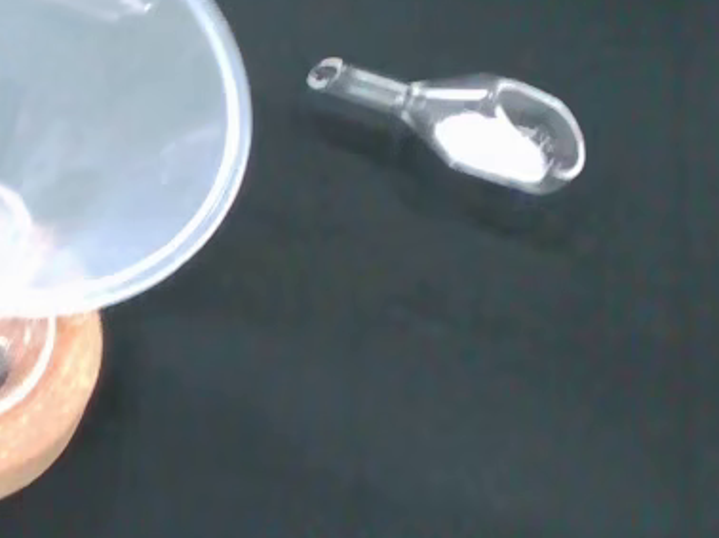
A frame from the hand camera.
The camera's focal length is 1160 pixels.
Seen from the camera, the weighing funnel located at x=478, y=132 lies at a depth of 43 cm.
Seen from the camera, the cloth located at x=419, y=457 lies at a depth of 38 cm.
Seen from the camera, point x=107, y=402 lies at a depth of 35 cm.
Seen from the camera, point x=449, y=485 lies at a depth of 38 cm.
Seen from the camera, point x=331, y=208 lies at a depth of 41 cm.
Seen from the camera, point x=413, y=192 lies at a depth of 42 cm.
